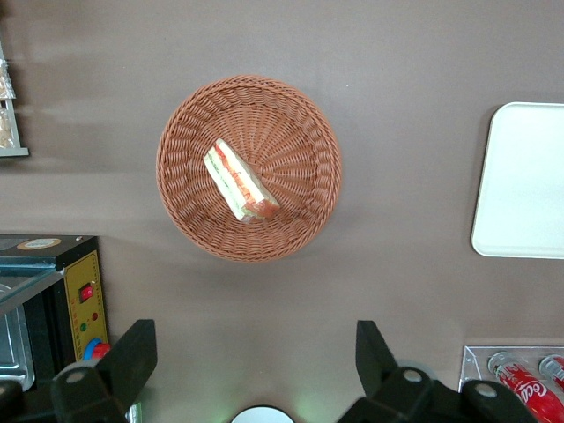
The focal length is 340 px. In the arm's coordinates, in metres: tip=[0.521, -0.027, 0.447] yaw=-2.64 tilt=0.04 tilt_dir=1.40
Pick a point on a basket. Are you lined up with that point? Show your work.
Basket: at (300, 115)
Going straight down, the gripper lands at: (282, 196)
Offset right in the picture: about 0.030 m
Offset up in the picture: about 0.133 m
Picture right, in the arm's axes = (cos(yaw), sin(yaw)) = (cos(-2.64), sin(-2.64)) = (-0.877, -0.481)
Picture up, in the arm's axes = (-sin(yaw), cos(yaw)) = (0.481, -0.877)
Move = offset right * picture right + offset up * picture up = 0.030 * (-0.877, -0.481) + 0.133 * (0.481, -0.877) = (0.038, -0.131) m
Target = tip + move = (0.521, -0.027) + (0.038, -0.131) = (0.559, -0.158) m
Distance to move = sqrt(0.038^2 + (-0.131)^2) = 0.136 m
Lined up (within 0.02 m)? 0.136 >= 0.02, so no
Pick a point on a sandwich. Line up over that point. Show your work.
Sandwich: at (241, 181)
Going straight down, the gripper lands at: (282, 196)
Offset right in the picture: about -0.058 m
Offset up in the picture: about 0.034 m
Picture right, in the arm's axes = (cos(yaw), sin(yaw)) = (cos(-2.64), sin(-2.64)) = (-0.877, -0.481)
Picture up, in the arm's axes = (-sin(yaw), cos(yaw)) = (0.481, -0.877)
Move = offset right * picture right + offset up * picture up = -0.058 * (-0.877, -0.481) + 0.034 * (0.481, -0.877) = (0.067, -0.002) m
Target = tip + move = (0.521, -0.027) + (0.067, -0.002) = (0.588, -0.029) m
Distance to move = sqrt(0.067^2 + (-0.002)^2) = 0.067 m
Lined up before moving (within 0.02 m)? 0.067 >= 0.02, so no
